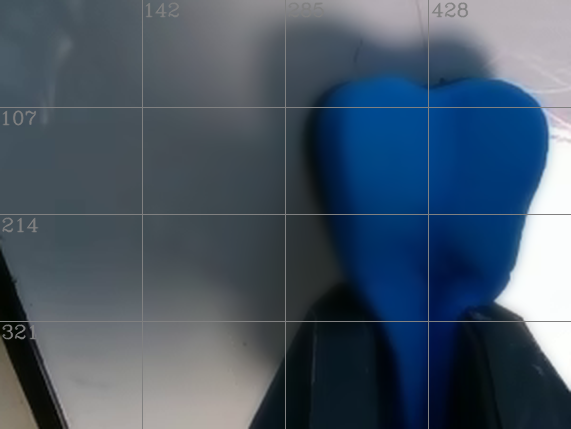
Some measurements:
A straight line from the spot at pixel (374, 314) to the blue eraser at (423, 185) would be 0.020 metres long.
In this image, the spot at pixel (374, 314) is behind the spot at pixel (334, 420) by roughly 0.021 metres.
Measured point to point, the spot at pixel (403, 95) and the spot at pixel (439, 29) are 0.024 metres apart.
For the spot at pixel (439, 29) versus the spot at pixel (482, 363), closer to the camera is the spot at pixel (482, 363).
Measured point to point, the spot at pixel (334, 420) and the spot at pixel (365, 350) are 0.014 metres apart.
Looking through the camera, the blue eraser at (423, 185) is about 0.109 metres away.
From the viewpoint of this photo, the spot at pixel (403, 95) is 0.107 metres away.
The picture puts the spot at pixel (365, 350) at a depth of 0.096 metres.
